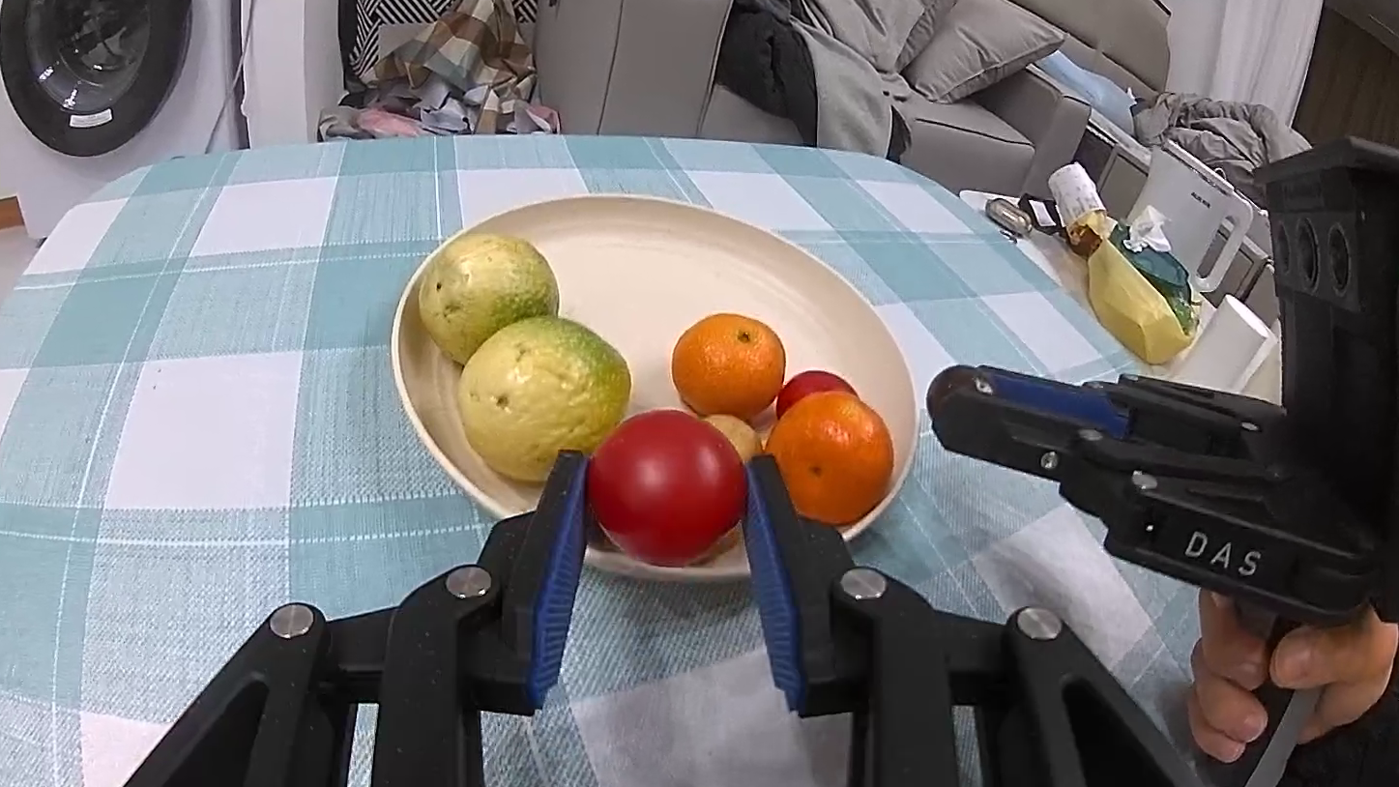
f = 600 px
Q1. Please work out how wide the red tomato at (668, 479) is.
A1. 0.030 meters or so.

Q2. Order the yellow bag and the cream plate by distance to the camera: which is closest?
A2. The cream plate is the nearer one.

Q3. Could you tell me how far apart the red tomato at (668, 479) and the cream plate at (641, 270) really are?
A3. About 0.178 meters.

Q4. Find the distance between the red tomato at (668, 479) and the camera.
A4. 0.106 meters from the camera.

